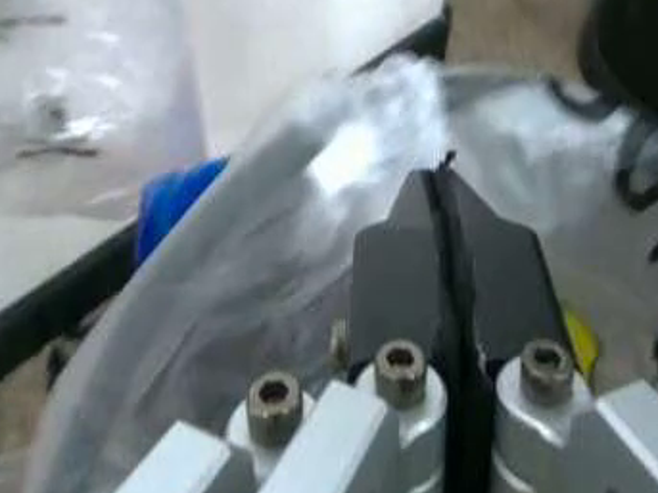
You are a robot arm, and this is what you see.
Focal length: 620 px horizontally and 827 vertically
> Tell me the distance from the camera to point [108, 263]. Report lengths in m. Leave out the unit.
0.557
> Checking: how far is point [4, 233] from my camera right now in m? Leave out the unit.
0.471
> Distance of point [70, 240] from the lens in m? Leave out the unit.
0.517
> Tell me the distance from the viewpoint to point [27, 106]. Report lengths in m. Leave out the unit.
0.309
> Point [37, 16] vs point [467, 31], which is nearer the lens?
point [37, 16]
> How far apart are point [108, 263] and point [142, 167] in real space, point to point in m? Leave out the unit.
0.252
> Need depth of point [142, 167] from the camera. Report lengths in m. Leave out the unit.
0.327
